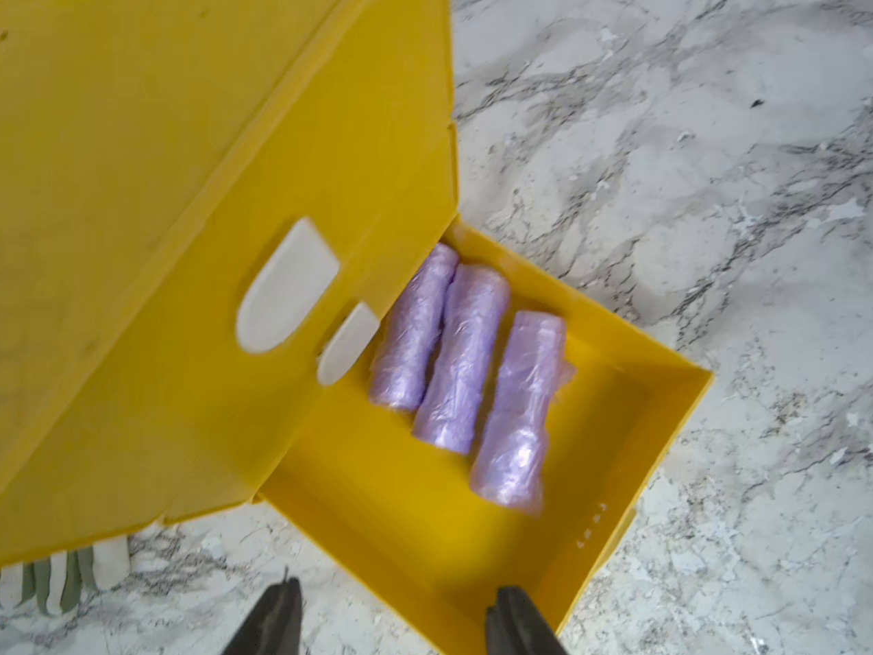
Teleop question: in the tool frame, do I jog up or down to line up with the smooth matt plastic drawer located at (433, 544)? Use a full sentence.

In gripper coordinates, pointing straight at the smooth matt plastic drawer located at (433, 544) requires the gripper to move down.

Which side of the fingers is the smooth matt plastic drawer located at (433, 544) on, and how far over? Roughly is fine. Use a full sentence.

Seen from the wrist camera, the smooth matt plastic drawer located at (433, 544) is offset from the fingertips by 3 cm right.

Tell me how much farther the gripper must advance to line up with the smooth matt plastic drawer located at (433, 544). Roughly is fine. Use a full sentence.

The along-axis distance from the fingertips to the smooth matt plastic drawer located at (433, 544) works out to 14 cm.

